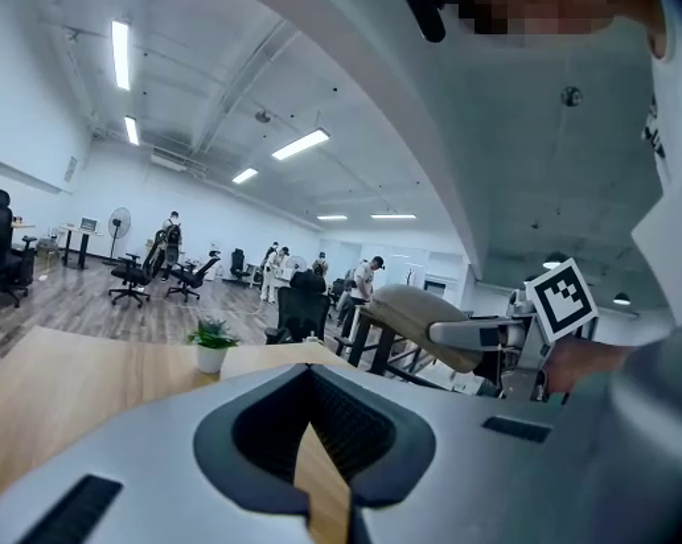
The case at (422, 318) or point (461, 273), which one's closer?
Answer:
The case at (422, 318)
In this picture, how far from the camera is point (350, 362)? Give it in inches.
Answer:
About 41in
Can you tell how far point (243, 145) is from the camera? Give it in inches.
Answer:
About 150in
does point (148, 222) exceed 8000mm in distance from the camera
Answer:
No
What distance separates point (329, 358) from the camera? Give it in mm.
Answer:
About 900mm
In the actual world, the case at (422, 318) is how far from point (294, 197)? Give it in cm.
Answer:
About 684cm
